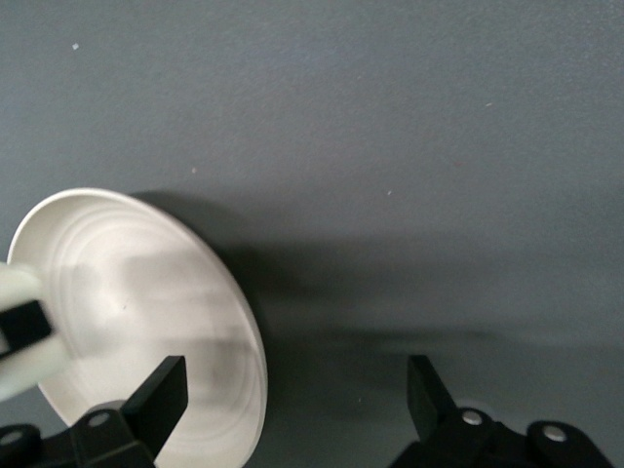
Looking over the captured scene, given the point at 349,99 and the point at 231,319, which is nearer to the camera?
the point at 349,99

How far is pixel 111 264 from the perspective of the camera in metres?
0.241

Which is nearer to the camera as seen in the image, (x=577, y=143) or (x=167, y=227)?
(x=577, y=143)

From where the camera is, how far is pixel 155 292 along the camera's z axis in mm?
235

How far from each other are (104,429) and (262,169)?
0.428 feet

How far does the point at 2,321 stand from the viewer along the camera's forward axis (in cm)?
18.3

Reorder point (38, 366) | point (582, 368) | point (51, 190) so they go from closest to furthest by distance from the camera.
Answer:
point (582, 368), point (38, 366), point (51, 190)

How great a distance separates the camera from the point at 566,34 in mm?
139

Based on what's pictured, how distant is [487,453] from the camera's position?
93 mm

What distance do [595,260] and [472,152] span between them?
0.221 feet

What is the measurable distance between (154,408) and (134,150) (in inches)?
5.98

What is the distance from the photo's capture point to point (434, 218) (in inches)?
6.79

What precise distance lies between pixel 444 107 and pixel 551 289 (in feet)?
0.300

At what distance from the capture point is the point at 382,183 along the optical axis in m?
0.176

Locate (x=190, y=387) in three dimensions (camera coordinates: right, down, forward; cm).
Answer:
(-8.1, 9.9, 24.5)

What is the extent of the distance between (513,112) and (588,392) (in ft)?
0.425

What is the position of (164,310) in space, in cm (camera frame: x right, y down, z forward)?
(-9.4, 4.7, 23.6)

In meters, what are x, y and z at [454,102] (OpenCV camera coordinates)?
(0.059, -0.056, 0.157)

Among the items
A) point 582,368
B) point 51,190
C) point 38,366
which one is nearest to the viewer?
point 582,368

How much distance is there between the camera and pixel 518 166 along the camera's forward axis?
6.12 inches

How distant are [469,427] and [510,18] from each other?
0.146 m

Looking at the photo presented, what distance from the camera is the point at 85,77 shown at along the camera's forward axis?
8.56 inches

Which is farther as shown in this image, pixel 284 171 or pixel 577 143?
pixel 284 171
